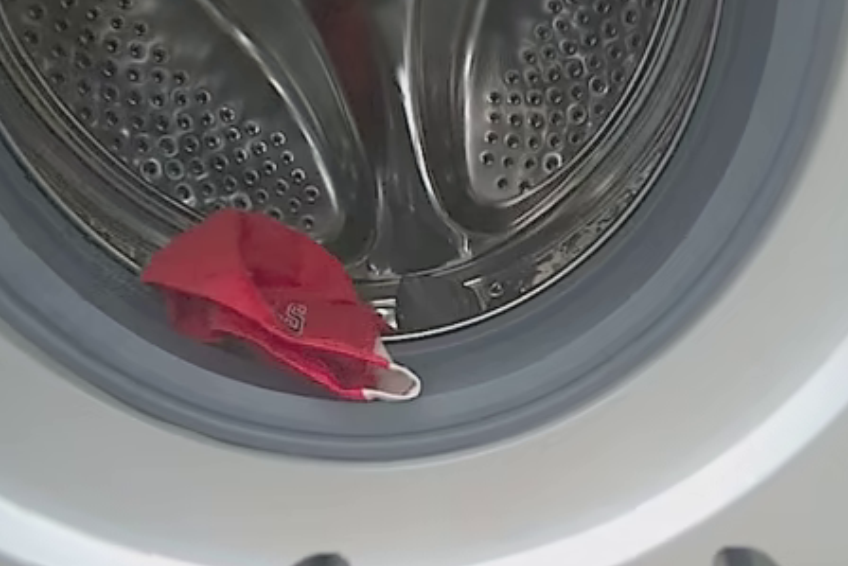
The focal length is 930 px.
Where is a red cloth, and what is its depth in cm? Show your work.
Position in the image: (216, 284)
Opposite edges: (161, 250), (379, 336)
Size in the image = √((379 − 161)² + (336 − 250)²) = 234 px
True size ≈ 9.3 cm
Depth = focal length × true size ÷ size in the image = 930 × 9.3 ÷ 234 = 37.0 cm
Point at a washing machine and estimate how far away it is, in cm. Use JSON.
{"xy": [705, 209], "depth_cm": 33.0}
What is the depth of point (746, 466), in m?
0.383
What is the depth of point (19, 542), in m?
0.344
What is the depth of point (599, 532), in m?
0.398
